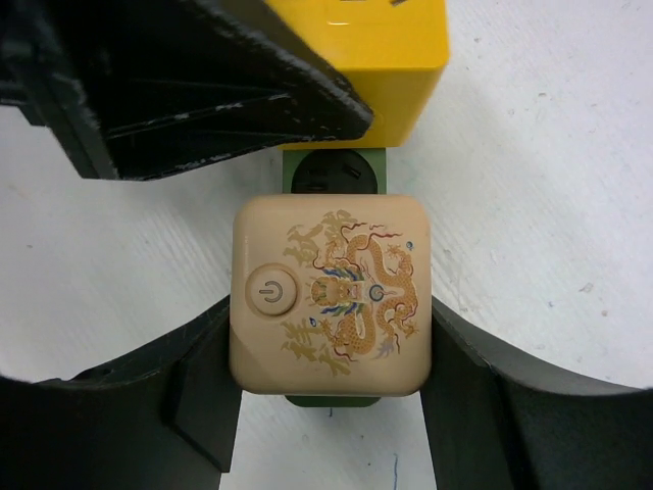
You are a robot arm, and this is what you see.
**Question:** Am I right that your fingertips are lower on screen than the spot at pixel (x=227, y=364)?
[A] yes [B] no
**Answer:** B

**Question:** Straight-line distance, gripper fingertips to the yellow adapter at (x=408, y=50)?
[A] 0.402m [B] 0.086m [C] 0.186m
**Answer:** B

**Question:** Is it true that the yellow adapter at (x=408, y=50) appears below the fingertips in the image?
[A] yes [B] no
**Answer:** B

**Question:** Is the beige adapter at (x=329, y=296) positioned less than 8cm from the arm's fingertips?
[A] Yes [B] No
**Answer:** A

